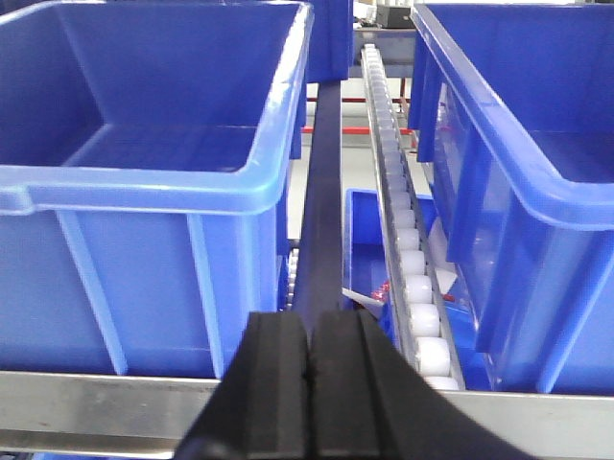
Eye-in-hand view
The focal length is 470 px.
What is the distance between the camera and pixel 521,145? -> That's 26.5 centimetres.
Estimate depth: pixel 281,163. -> 25.4 centimetres.
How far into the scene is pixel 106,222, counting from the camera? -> Depth: 25.0 centimetres.
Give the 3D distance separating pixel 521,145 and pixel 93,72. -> Just about 60.2 centimetres.
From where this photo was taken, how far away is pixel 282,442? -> Approximately 7.0 centimetres.
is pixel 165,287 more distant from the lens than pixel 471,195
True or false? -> False.
